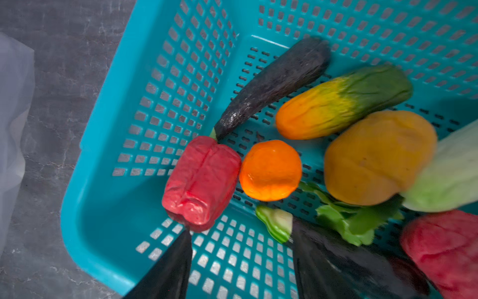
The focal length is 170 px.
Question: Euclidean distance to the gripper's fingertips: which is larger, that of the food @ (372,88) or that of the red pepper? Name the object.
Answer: food

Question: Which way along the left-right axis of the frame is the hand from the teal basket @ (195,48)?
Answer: right

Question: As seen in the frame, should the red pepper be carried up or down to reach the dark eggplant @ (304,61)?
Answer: up

